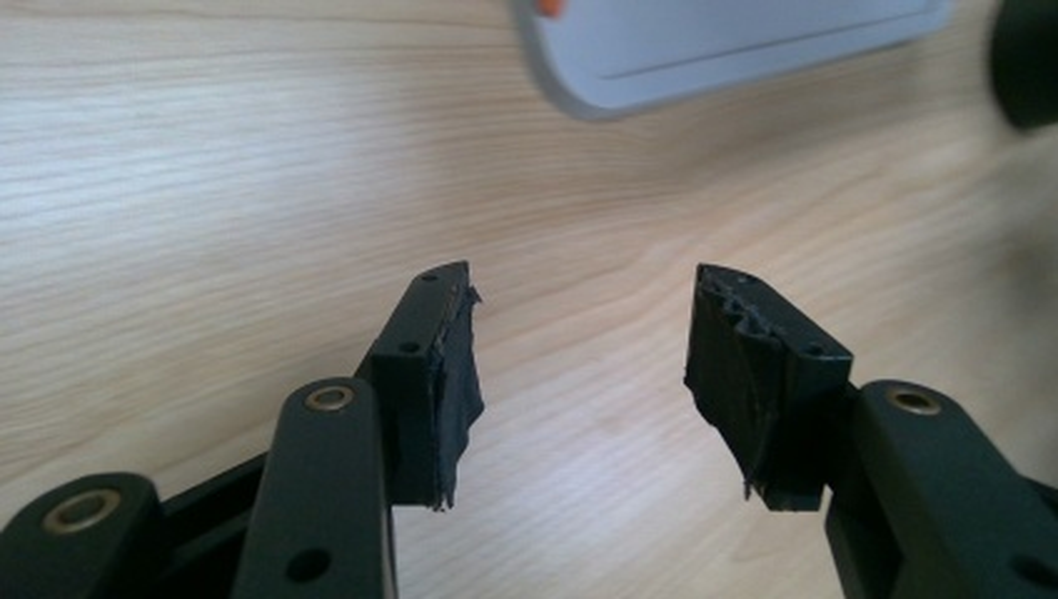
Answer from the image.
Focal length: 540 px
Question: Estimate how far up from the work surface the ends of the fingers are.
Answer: I'd estimate 5.6 centimeters.

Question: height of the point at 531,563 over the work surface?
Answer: It's 0.0 centimeters up.

